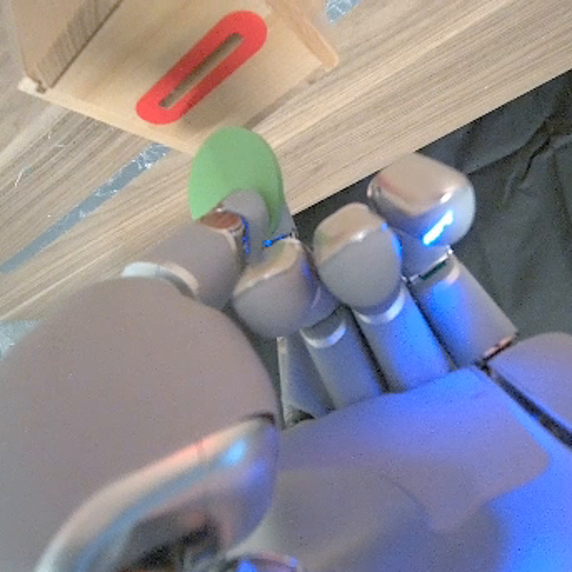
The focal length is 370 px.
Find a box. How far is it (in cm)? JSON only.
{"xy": [165, 60], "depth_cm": 13.7}
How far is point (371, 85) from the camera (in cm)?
33.0
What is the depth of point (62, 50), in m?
0.120
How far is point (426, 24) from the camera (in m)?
0.283
